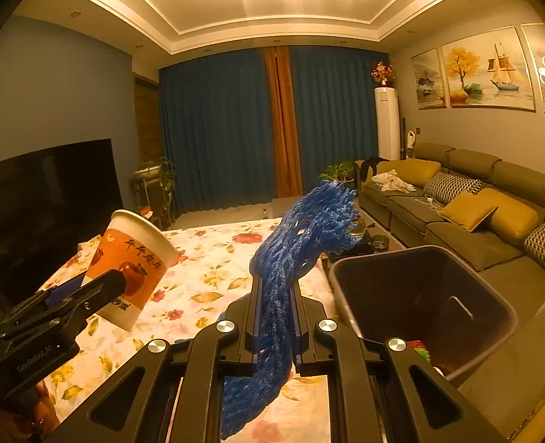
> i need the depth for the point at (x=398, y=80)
262.2 cm
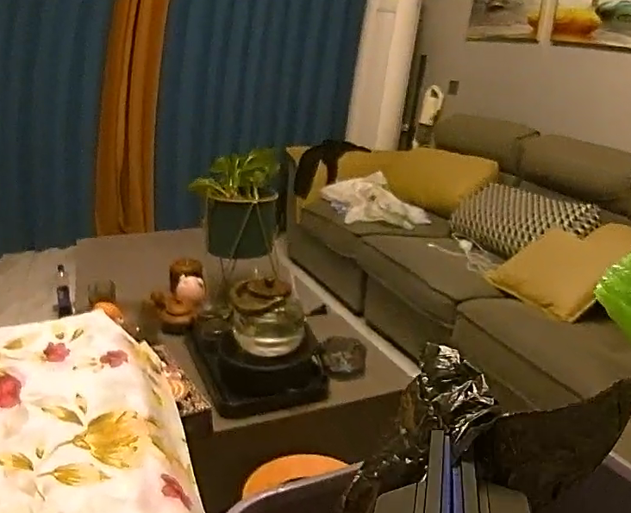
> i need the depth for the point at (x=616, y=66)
200.8 cm
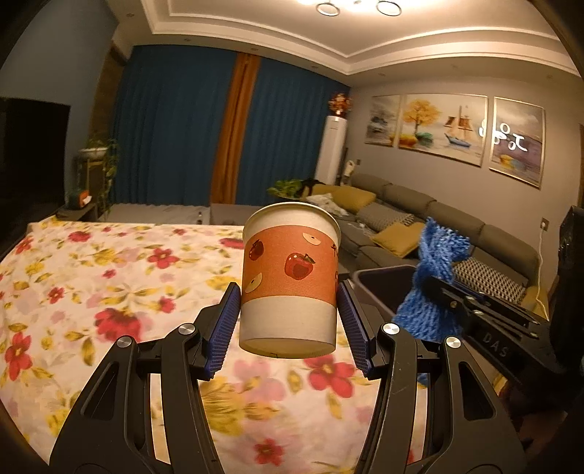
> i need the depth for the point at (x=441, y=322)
13.6 cm
